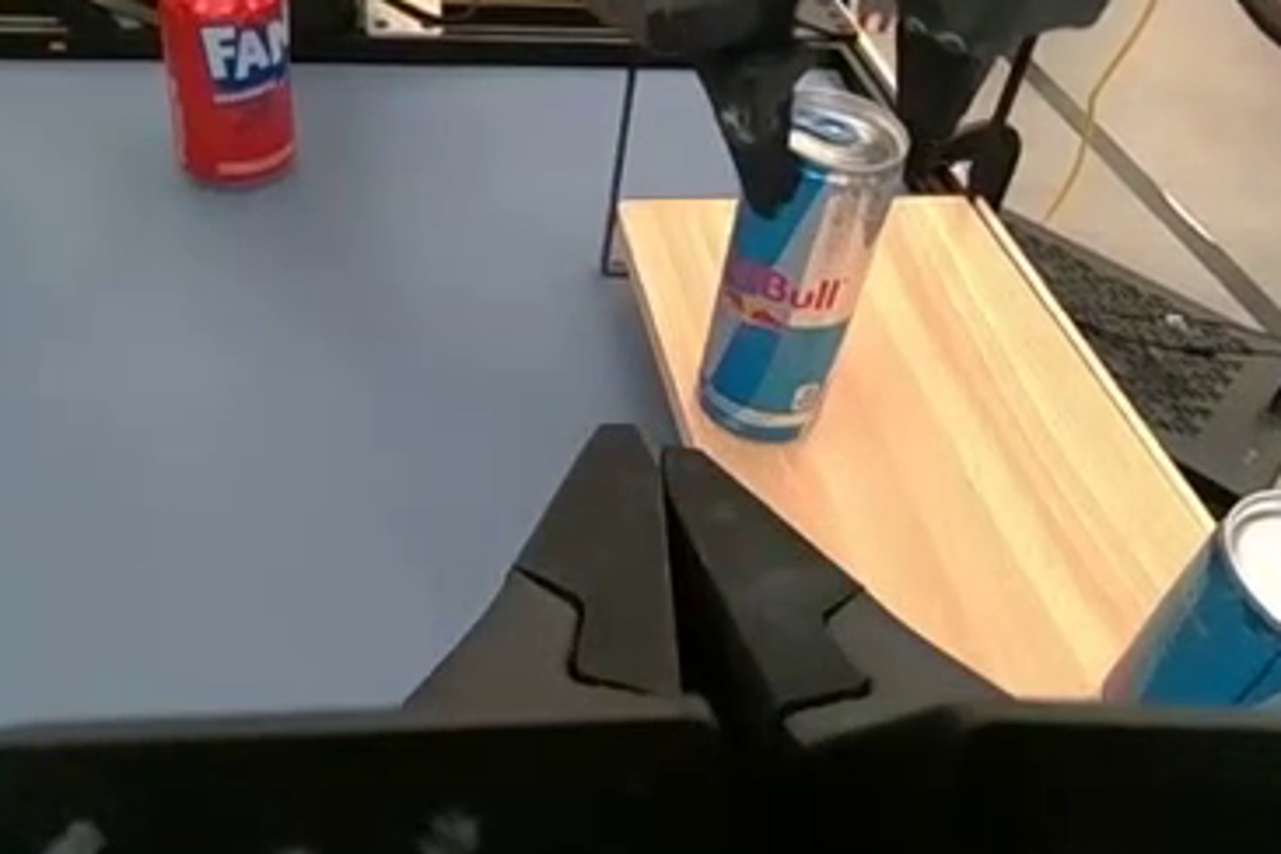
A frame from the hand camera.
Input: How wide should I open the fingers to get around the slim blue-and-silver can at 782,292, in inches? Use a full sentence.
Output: The true width of the slim blue-and-silver can at 782,292 is 2.0 inches.
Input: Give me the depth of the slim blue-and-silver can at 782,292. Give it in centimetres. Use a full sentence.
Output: Seen from the camera, the slim blue-and-silver can at 782,292 lies at a depth of 41.6 centimetres.
